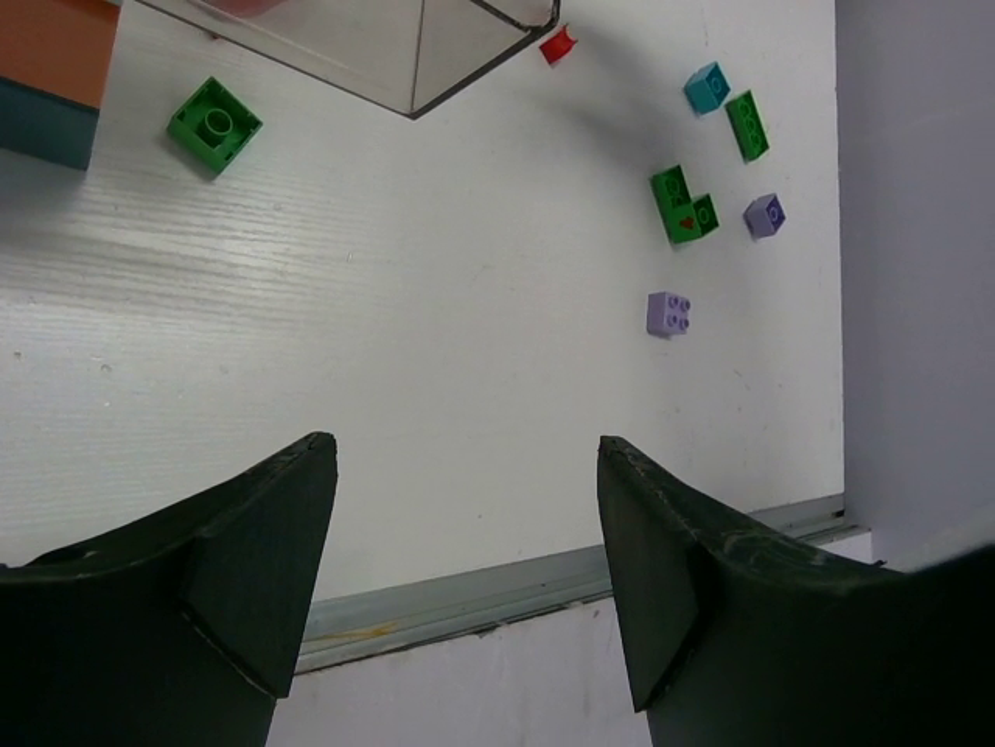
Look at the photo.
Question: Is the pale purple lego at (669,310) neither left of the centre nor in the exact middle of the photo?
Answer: yes

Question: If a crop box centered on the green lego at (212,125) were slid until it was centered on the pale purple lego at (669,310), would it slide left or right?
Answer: right

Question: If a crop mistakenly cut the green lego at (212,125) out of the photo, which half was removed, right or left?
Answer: left

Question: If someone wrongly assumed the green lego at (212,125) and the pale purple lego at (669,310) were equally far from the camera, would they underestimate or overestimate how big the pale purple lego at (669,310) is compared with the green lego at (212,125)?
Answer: underestimate

